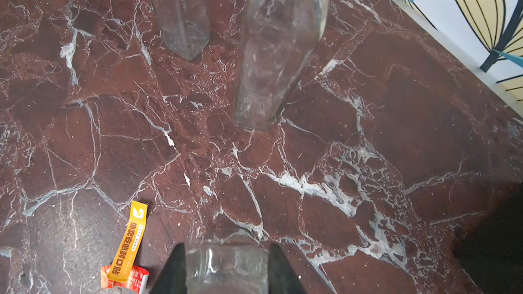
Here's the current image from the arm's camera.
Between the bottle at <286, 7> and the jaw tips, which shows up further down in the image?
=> The jaw tips
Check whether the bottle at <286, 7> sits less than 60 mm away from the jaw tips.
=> Nope
